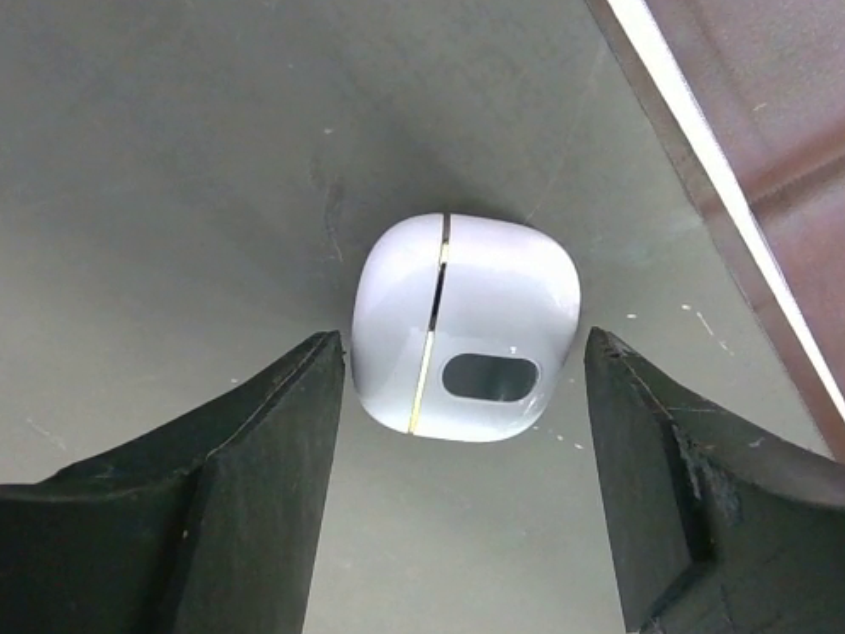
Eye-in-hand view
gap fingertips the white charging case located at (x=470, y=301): 27 millimetres.
